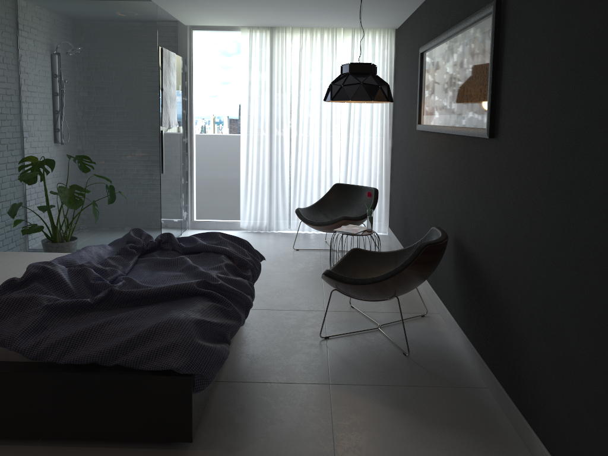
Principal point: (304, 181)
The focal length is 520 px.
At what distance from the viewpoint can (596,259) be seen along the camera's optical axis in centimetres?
180

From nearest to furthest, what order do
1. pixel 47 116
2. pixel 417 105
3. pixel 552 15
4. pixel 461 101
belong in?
pixel 552 15 → pixel 461 101 → pixel 417 105 → pixel 47 116

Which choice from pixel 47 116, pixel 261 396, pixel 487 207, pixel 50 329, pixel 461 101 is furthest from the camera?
pixel 47 116

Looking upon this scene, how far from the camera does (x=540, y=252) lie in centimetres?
224

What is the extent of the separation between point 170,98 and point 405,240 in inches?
114

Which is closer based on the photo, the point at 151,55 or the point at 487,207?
the point at 487,207

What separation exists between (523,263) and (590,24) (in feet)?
3.57

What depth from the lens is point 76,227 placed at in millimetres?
5411

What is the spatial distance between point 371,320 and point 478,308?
92 cm

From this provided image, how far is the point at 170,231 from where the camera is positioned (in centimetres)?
575

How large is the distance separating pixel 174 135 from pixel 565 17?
4544 mm

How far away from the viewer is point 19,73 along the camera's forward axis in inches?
206

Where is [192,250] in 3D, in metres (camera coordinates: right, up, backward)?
(-0.69, -0.43, -3.27)

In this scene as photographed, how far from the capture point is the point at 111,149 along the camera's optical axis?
5.31 m

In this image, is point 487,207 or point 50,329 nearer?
point 50,329

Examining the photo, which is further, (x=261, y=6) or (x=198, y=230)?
(x=198, y=230)

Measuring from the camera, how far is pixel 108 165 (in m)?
5.33

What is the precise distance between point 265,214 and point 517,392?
4.38 metres

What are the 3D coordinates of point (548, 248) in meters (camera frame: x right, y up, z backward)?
(1.01, -0.28, -2.17)

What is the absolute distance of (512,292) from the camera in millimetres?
2540

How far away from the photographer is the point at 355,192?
19.3ft

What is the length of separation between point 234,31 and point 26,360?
4.81 m

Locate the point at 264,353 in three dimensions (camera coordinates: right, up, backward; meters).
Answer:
(-0.24, -1.05, -3.18)
